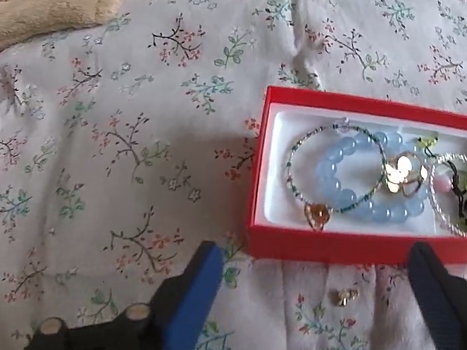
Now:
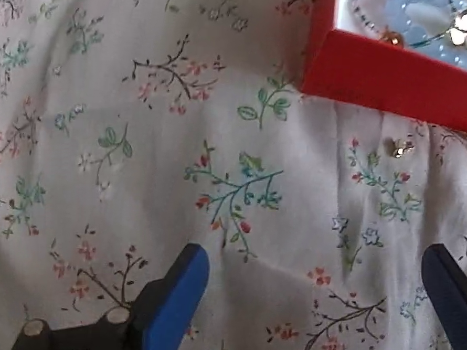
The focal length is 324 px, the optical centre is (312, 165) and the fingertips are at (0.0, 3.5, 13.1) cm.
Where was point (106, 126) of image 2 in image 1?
[95, 288]
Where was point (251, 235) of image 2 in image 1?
out of view
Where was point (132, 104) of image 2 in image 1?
[112, 273]
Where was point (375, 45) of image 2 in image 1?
[295, 232]
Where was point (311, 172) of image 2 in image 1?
[261, 329]
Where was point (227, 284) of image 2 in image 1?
out of view
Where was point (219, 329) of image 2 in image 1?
out of view
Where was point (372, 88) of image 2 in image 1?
[310, 253]
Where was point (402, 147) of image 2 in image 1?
[346, 297]
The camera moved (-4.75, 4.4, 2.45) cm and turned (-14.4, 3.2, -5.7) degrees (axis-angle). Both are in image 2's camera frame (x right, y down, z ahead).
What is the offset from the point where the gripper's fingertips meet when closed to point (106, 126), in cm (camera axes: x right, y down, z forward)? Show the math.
In image 1: (95, 288)
Lens distortion: too large to triangulate
Depth ≈ 14.8 cm
Right of the camera ≈ -11.1 cm
Down from the camera ≈ -2.1 cm
Offset = (right, down, depth) − fingertips = (-11.1, -2.1, 14.8) − (0.0, 3.5, 13.1) = (-11.1, -5.6, 1.7) cm
Between the fingers? no
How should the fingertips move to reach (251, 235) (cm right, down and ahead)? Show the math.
In image 1: out of view, so can't triangulate
Depth ≈ 14.8 cm
Right of the camera ≈ -2.9 cm
Down from the camera ≈ 3.3 cm
Offset = (right, down, depth) − fingertips = (-2.9, 3.3, 14.8) − (0.0, 3.5, 13.1) = (-2.9, -0.2, 1.7) cm
Between the fingers? no
